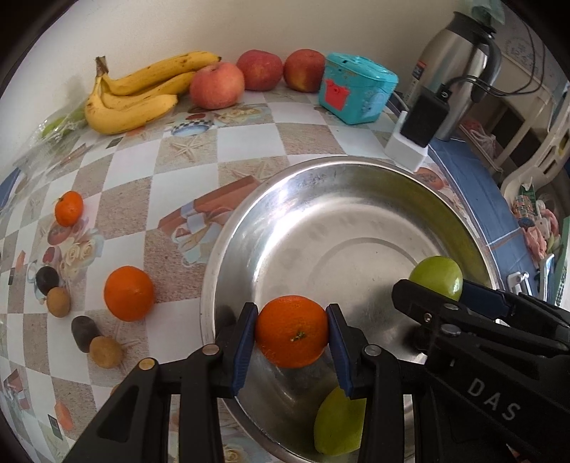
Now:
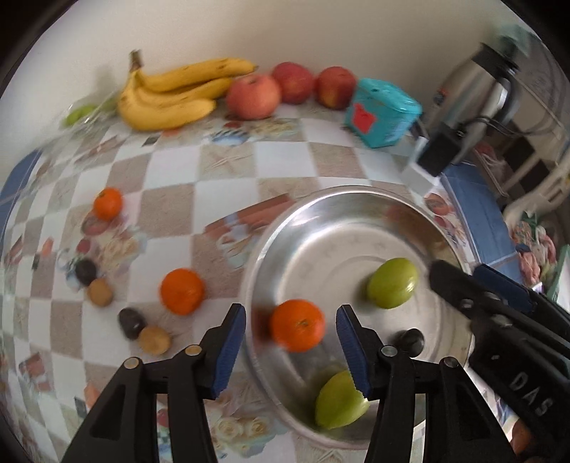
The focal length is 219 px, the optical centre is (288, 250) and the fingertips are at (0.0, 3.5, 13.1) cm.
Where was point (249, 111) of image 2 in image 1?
[210, 99]
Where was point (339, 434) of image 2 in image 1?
[342, 458]
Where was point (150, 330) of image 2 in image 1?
[99, 341]
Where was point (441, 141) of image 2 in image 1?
[424, 103]
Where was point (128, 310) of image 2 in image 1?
[80, 319]
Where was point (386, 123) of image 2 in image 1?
[361, 93]
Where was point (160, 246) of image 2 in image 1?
[115, 247]
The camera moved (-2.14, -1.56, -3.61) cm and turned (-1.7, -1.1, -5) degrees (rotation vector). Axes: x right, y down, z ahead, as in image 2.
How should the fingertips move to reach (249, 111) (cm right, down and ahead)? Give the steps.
Match in image 1: (210, 99)
Lens distortion: too large to triangulate
Estimated depth: about 23.6 cm
Right of the camera: about -5.0 cm
Down from the camera: about -17.9 cm
Offset = (right, down, depth) - fingertips = (-5.0, -17.9, 23.6) - (0.0, 3.5, 13.1) = (-5.0, -21.4, 10.5) cm
Is that point where the fingertips would close? no
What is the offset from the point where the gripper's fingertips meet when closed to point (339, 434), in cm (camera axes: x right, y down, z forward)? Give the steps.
Match in image 1: (342, 458)
Lens distortion: too large to triangulate
Estimated depth: about 11.3 cm
Right of the camera: about 3.7 cm
Down from the camera: about 13.2 cm
Offset = (right, down, depth) - fingertips = (3.7, 13.2, 11.3) - (0.0, 3.5, 13.1) = (3.7, 9.7, -1.8) cm
Is that point where the fingertips would close? no
